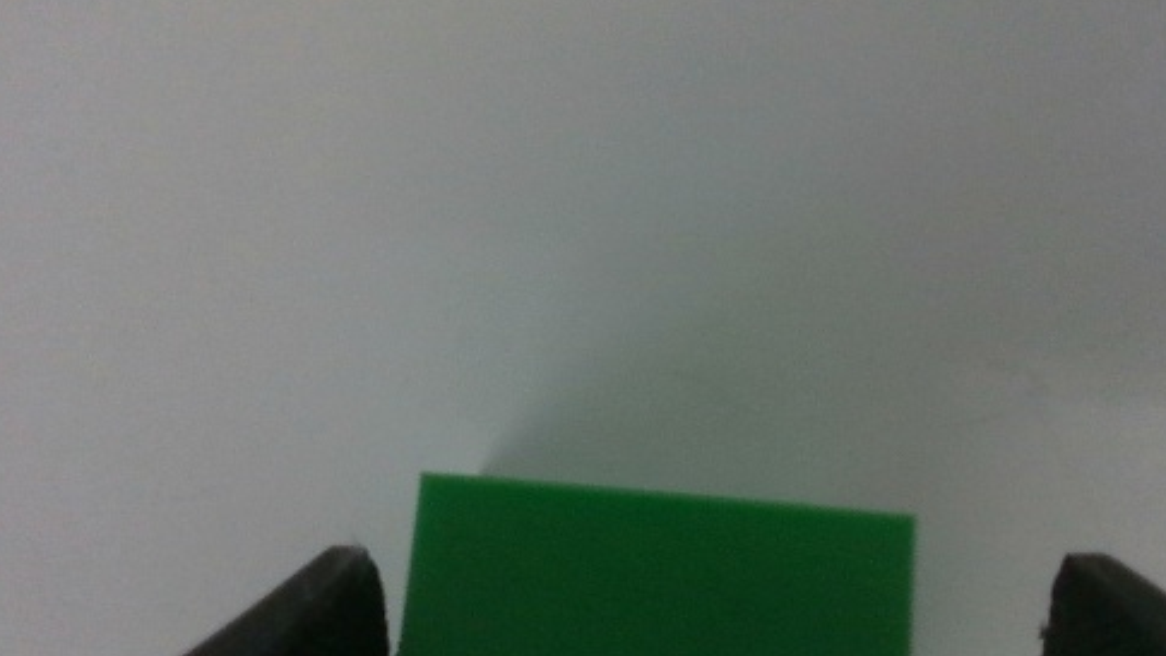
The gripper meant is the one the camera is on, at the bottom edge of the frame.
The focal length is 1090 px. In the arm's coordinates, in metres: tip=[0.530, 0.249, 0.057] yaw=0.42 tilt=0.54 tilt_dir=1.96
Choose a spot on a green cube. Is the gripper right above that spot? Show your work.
Green cube: pixel (659, 630)
Where the gripper would land: (719, 626)
Error right in the picture ≈ -0.008 m
Error up in the picture ≈ 0.000 m
Picture right, in the arm's axes = (cos(yaw), sin(yaw)) = (cos(0.42), sin(0.42)) = (0.913, 0.408)
Picture up, in the arm's axes = (-sin(yaw), cos(yaw)) = (-0.408, 0.913)
Move = error right × picture right + error up × picture up = -0.008 × (0.913, 0.408) + 0.000 × (-0.408, 0.913) = (-0.007, -0.003) m
Goal = tip + move = (0.530, 0.249) + (-0.007, -0.003) = (0.523, 0.246) m
Length of the move = √((-0.007)² + (-0.003)²) = 0.008 m
Lined up (within 0.02 m)? 0.008 < 0.02, so yes
